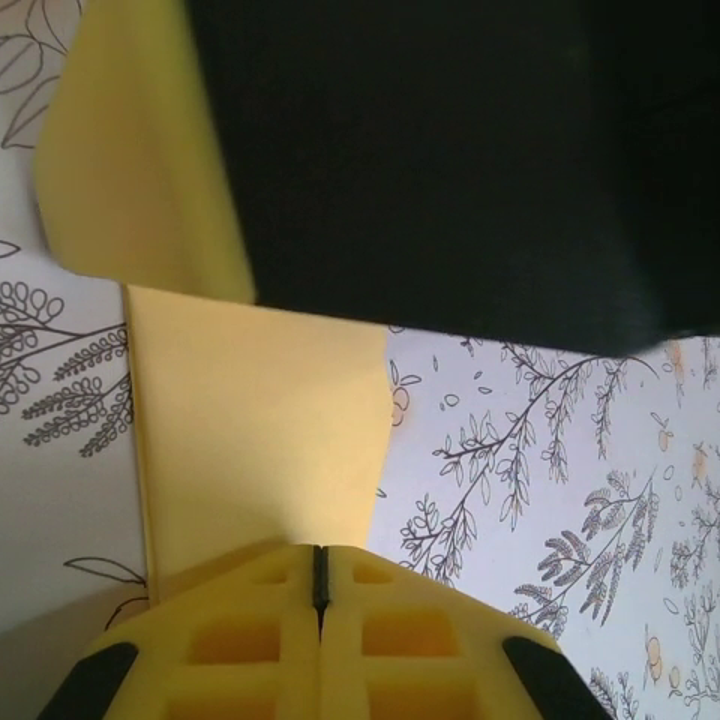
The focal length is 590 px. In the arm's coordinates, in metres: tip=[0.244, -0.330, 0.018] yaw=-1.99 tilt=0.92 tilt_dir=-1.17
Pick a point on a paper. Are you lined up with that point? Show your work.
Paper: pixel (260, 437)
Where the gripper would land if lowered straight down: (290, 569)
Error right in the image: about -0.010 m
Error up in the image: about 0.022 m
Image right, in the arm's axes = (cos(yaw), sin(yaw)) = (cos(-1.99), sin(-1.99)) = (-0.407, -0.913)
Image up, in the arm's axes = (-sin(yaw), cos(yaw)) = (0.913, -0.407)
Move = error right * image right + error up * image up = -0.010 * (-0.407, -0.913) + 0.022 * (0.913, -0.407) = (0.024, 0.000) m
Goal = tip + move = (0.244, -0.330) + (0.024, 0.000) = (0.268, -0.330) m
Distance to move = sqrt(0.024^2 + 0.000^2) = 0.024 m
Lined up (within 0.02 m)? 0.024 >= 0.02, so no
